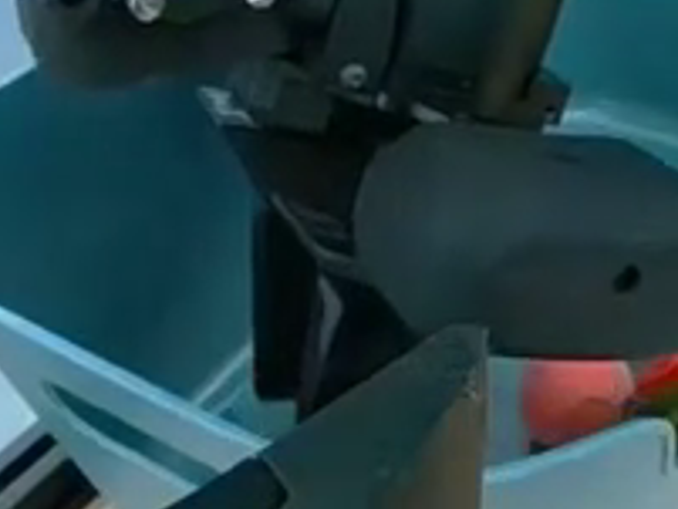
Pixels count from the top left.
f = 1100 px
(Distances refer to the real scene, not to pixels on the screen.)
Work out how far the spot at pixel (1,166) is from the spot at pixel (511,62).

Going straight from the spot at pixel (1,166) to the spot at pixel (511,62) covers 132 mm.

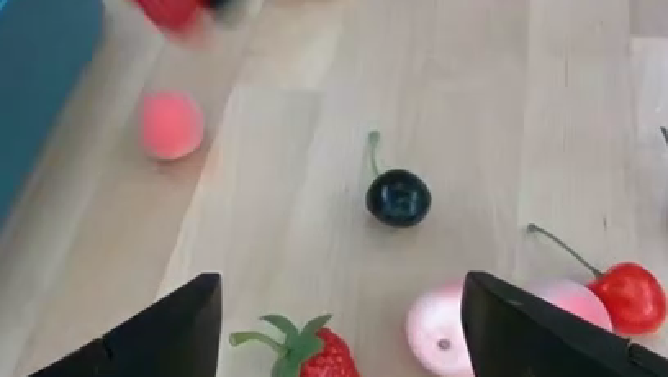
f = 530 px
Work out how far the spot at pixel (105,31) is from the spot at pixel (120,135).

Going straight from the spot at pixel (105,31) to the spot at pixel (120,135) covers 75 mm.

